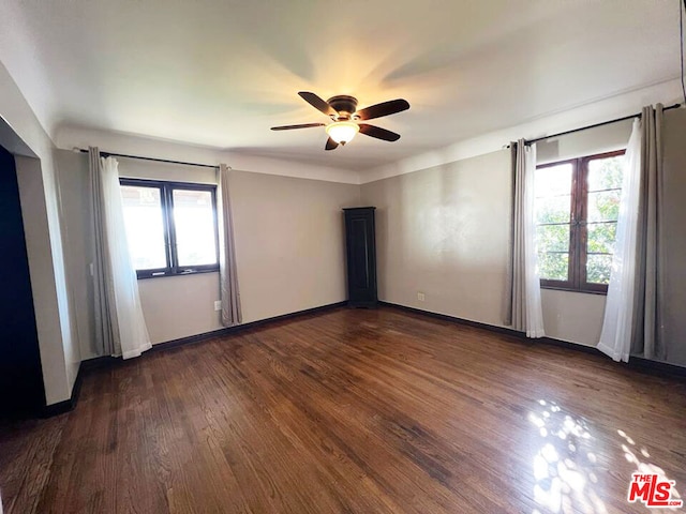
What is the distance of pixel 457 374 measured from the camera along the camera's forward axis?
2562 millimetres

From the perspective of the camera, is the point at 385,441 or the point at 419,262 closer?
the point at 385,441

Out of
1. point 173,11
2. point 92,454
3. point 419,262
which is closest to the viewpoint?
point 173,11

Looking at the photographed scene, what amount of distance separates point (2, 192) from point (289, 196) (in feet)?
9.98

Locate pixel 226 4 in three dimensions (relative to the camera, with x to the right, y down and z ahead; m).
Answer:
(-0.61, -1.33, 1.41)

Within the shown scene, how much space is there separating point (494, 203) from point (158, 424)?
422cm

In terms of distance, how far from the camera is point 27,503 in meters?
1.42

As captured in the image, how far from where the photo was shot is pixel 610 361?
270 cm

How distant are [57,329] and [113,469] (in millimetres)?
1291

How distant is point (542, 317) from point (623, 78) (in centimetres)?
242

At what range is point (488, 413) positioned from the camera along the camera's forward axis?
6.52 feet

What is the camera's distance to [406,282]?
188 inches

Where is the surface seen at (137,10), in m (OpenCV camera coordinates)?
(-1.08, -1.30, 1.41)

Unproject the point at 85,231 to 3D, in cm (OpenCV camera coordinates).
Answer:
(-283, -28, 294)

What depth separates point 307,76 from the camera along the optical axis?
2.05 m

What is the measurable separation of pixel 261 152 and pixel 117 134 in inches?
64.6

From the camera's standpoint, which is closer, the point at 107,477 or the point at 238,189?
the point at 107,477

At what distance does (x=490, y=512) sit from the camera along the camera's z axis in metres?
1.28

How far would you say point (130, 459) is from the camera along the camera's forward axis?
1691mm

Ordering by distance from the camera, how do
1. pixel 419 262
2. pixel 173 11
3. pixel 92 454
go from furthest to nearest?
pixel 419 262
pixel 92 454
pixel 173 11

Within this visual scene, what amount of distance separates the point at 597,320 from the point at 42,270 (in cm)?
514

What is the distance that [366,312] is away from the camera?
15.9 feet
